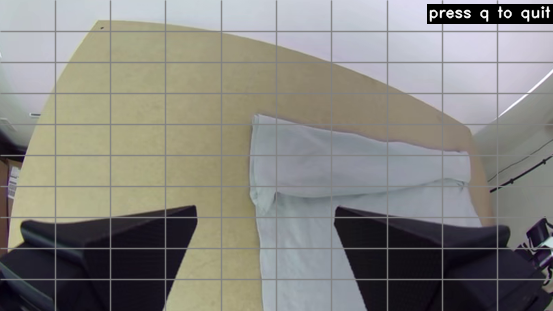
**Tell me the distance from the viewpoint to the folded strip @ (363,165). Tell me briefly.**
About 37.3 cm from the camera.

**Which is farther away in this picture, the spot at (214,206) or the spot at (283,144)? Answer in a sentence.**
The spot at (283,144) is deeper.

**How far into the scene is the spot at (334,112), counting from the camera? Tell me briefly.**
Somewhere near 40.2 cm.

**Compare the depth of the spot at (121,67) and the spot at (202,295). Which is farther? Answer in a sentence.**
The spot at (121,67) is further away.

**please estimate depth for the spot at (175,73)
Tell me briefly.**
31.4 cm from the camera.

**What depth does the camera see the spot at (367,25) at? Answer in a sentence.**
It's 39.6 cm away.

